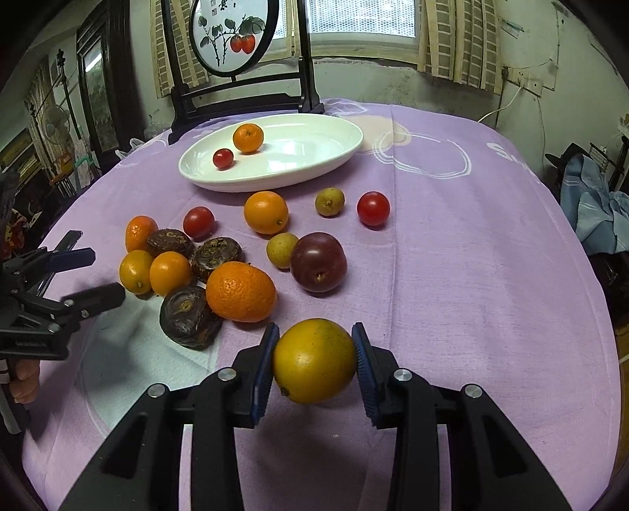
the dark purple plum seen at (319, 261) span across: 37 mm
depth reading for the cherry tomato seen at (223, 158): 282 mm
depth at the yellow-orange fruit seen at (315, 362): 89 mm
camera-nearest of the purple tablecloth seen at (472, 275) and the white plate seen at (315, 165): The purple tablecloth
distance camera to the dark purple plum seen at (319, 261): 151 mm
